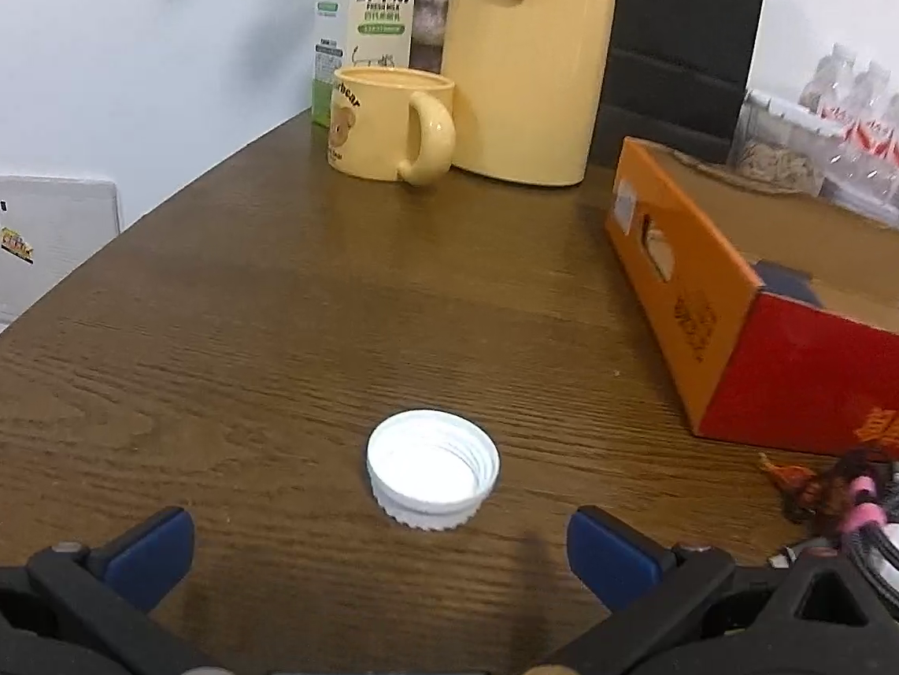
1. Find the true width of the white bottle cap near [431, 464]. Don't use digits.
four centimetres
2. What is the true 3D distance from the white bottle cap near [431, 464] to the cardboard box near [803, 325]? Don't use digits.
fifteen centimetres
